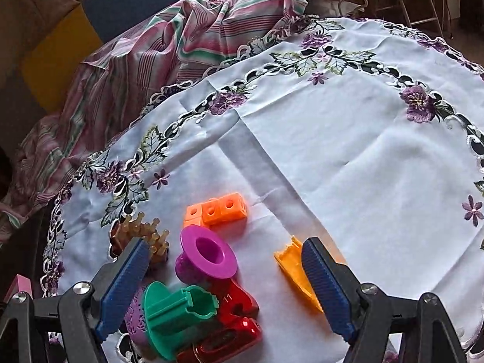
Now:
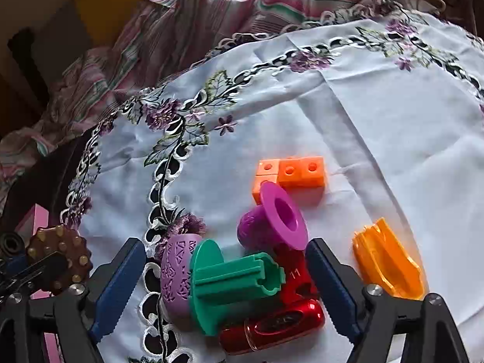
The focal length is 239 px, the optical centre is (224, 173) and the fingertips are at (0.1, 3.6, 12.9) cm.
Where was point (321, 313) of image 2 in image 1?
[255, 328]
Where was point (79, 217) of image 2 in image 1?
[56, 281]
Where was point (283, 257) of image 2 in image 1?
[216, 286]
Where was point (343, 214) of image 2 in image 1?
[267, 238]
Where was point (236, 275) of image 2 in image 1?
[172, 307]
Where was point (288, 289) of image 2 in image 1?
[224, 311]
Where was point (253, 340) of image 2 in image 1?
[203, 359]
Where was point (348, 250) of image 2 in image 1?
[275, 269]
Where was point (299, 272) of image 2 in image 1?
[231, 296]
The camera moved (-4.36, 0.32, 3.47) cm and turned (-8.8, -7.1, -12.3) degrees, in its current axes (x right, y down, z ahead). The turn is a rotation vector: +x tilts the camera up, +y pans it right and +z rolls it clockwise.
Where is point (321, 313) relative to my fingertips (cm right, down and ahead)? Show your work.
Match in image 1: (255, 328)
Lens distortion: too large to triangulate
Estimated depth ≈ 12.4 cm
Right of the camera ≈ 6.2 cm
Down from the camera ≈ 8.9 cm
From the fingertips = (right, down, depth) - fingertips = (6.2, 8.9, 12.4) - (0.1, 3.6, 12.9) = (6.1, 5.3, -0.5) cm
Would the fingertips close on that exact spot? no
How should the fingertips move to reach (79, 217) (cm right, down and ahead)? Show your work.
Match in image 1: (56, 281)
Lens distortion: too large to triangulate
Estimated depth ≈ 29.4 cm
Right of the camera ≈ -20.8 cm
Down from the camera ≈ 6.4 cm
From the fingertips = (right, down, depth) - fingertips = (-20.8, 6.4, 29.4) - (0.1, 3.6, 12.9) = (-20.9, 2.8, 16.5) cm
Would the fingertips close on that exact spot? no
